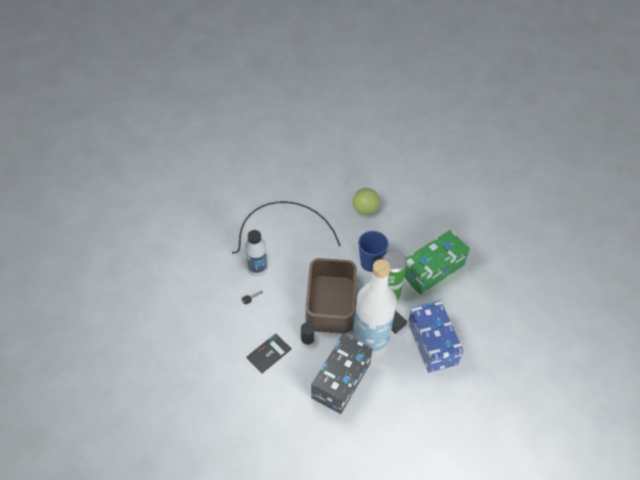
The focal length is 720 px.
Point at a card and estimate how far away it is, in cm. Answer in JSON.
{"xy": [268, 353], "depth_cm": 152.5}
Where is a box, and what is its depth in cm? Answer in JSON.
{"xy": [341, 374], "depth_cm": 142.3}
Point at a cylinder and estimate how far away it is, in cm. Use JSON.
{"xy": [307, 333], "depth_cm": 150.3}
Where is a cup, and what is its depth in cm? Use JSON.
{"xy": [372, 246], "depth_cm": 165.1}
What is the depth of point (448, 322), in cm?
149.8
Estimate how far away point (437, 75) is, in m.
2.043
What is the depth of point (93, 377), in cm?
148.9
